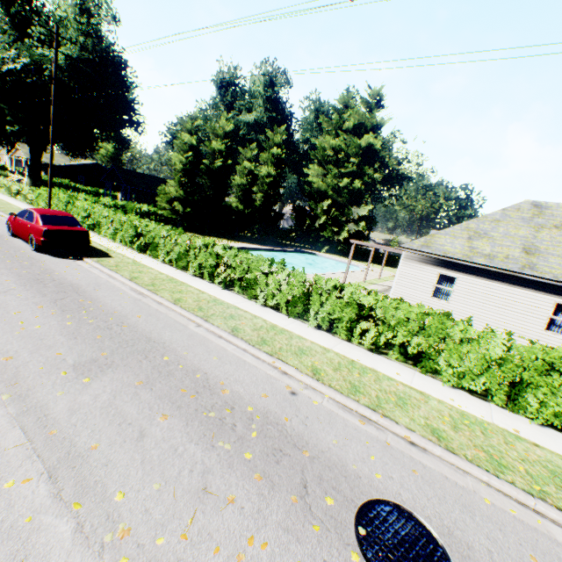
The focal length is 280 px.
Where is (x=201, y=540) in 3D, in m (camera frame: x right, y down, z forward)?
(-0.84, 2.74, 2.97)

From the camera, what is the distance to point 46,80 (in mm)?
30047

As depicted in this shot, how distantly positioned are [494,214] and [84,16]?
42.3 metres

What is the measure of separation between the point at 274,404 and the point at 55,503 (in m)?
3.33

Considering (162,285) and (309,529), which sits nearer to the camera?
(309,529)

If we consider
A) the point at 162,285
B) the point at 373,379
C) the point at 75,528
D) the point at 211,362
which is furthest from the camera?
the point at 162,285

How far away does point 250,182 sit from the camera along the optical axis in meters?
37.7

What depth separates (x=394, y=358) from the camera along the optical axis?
28.2ft

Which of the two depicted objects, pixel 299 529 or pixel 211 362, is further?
pixel 211 362

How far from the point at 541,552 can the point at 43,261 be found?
15057mm

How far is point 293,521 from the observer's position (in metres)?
3.36

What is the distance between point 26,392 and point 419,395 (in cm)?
772

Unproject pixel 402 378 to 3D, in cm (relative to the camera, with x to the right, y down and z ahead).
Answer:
(323, 258, 747)

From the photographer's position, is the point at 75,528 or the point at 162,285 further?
the point at 162,285

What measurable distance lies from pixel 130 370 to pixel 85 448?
188cm

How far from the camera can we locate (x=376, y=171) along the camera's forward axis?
42.6m

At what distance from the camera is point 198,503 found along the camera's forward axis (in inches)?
131

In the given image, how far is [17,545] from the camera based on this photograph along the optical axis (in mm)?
2609

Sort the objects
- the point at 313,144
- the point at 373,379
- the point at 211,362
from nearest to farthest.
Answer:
the point at 211,362
the point at 373,379
the point at 313,144

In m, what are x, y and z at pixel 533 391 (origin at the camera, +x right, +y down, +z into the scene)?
(5.93, 2.59, 6.60)

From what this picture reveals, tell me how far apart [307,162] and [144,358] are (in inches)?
2625

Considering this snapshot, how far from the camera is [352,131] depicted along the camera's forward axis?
42156 mm

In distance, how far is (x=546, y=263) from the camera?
13711mm
